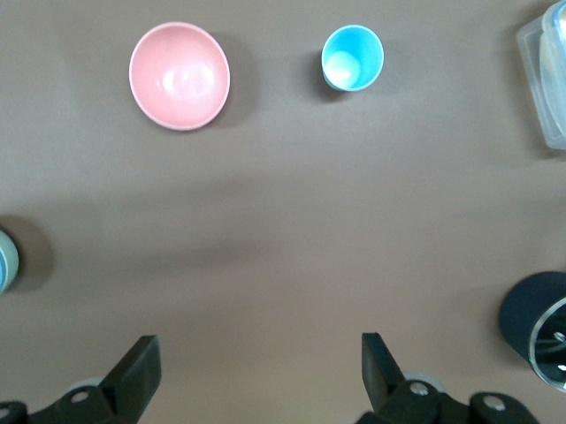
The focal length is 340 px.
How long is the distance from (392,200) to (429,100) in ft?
0.525

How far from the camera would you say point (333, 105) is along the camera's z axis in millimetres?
515

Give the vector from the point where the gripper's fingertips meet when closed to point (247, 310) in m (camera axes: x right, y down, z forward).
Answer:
(-0.055, 0.107, 0.424)

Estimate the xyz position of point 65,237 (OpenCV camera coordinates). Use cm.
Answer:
(-36.4, 4.0, 56.4)

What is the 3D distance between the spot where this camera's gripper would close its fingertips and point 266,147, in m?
0.400

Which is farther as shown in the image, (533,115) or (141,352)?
(533,115)

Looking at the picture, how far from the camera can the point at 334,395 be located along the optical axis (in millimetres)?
618

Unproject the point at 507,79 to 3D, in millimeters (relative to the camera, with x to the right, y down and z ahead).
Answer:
(332, -201, 507)

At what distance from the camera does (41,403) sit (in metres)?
0.631

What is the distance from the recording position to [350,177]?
21.10 inches

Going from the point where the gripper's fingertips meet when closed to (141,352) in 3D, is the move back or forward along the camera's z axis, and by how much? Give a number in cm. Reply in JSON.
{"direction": "back", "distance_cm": 3.2}

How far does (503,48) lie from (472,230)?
27.8 cm

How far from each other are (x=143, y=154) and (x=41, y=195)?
0.186 m

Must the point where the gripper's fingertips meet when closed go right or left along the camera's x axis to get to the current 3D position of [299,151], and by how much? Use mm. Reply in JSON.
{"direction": "right", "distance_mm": 33}

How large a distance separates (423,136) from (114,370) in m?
0.518

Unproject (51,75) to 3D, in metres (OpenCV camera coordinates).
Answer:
(-0.349, -0.206, 0.506)

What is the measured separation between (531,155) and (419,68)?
22.4 cm

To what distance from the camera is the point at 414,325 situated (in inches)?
23.20

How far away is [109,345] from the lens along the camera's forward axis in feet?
1.990

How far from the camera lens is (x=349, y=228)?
55.4 cm

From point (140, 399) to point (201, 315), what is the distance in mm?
484

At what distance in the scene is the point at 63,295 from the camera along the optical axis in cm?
58.8

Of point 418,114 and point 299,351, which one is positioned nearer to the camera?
point 418,114

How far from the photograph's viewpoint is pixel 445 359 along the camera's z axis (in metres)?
0.603
